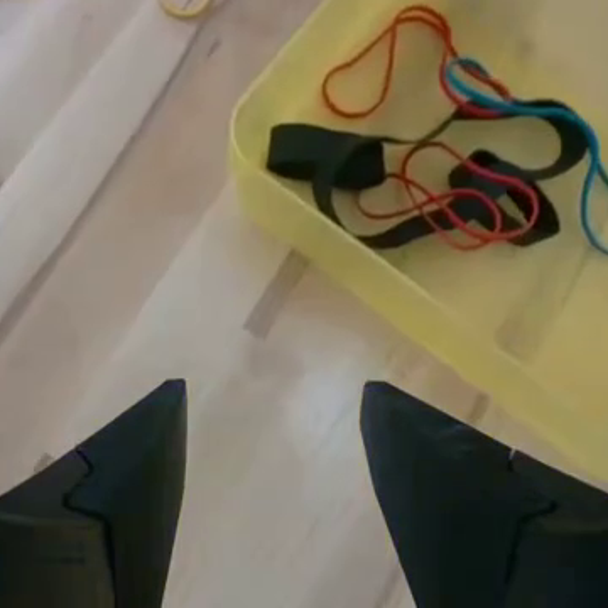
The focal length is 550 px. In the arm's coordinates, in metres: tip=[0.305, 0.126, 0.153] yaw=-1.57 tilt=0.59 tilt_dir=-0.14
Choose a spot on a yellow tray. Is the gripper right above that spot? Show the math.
Yellow tray: pixel (603, 343)
Spot straight below the gripper: (221, 426)
Error right in the image ≈ 0.192 m
Error up in the image ≈ 0.039 m
Image right, in the arm's axes = (cos(yaw), sin(yaw)) = (cos(-1.57), sin(-1.57)) = (0.001, -1.000)
Image up, in the arm's axes = (-sin(yaw), cos(yaw)) = (1.000, 0.001)
Move = error right × image right + error up × image up = 0.192 × (0.001, -1.000) + 0.039 × (1.000, 0.001) = (0.039, -0.192) m
Goal = tip + move = (0.305, 0.126) + (0.039, -0.192) = (0.344, -0.066) m
Length of the move = √(0.039² + (-0.192)²) = 0.196 m
Lined up (within 0.02 m)? 0.196 ≥ 0.02, so no
